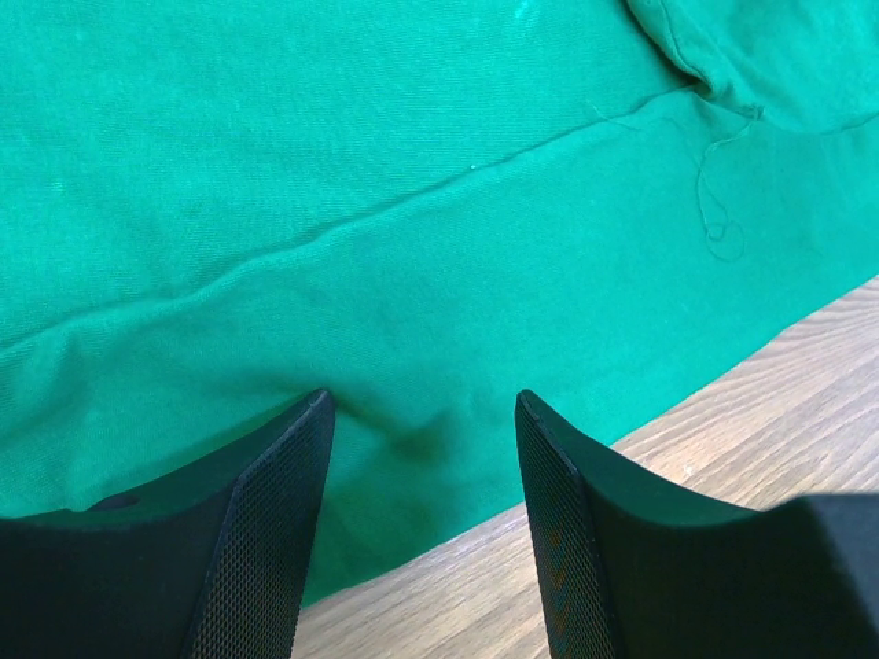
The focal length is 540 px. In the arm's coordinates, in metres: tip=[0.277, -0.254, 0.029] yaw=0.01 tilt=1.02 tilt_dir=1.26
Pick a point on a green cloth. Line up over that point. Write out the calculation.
Green cloth: pixel (419, 209)
Where the gripper would land: (401, 401)
Error right in the image ≈ 0.005 m
Error up in the image ≈ 0.059 m
Image right, in the arm's axes = (cos(yaw), sin(yaw)) = (cos(0.01), sin(0.01)) = (1.000, 0.010)
Image up, in the arm's axes = (-sin(yaw), cos(yaw)) = (-0.010, 1.000)
Move = error right × image right + error up × image up = 0.005 × (1.000, 0.010) + 0.059 × (-0.010, 1.000) = (0.004, 0.059) m
Target = tip + move = (0.277, -0.254) + (0.004, 0.059) = (0.281, -0.195) m
Length of the move = √(0.004² + 0.059²) = 0.059 m
Lined up before the move (within 0.02 m)? 0.059 ≥ 0.02, so no
